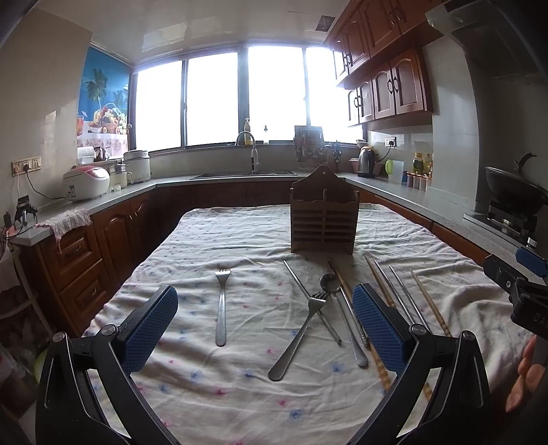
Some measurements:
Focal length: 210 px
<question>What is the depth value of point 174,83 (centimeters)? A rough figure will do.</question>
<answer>183 centimeters</answer>
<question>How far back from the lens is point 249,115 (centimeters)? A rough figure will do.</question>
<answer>198 centimeters</answer>
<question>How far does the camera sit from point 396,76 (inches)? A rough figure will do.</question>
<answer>35 inches</answer>
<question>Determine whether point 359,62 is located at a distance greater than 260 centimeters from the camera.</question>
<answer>No</answer>
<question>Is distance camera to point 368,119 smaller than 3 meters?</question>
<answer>Yes</answer>
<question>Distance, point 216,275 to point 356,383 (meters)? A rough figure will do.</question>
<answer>0.28 meters</answer>
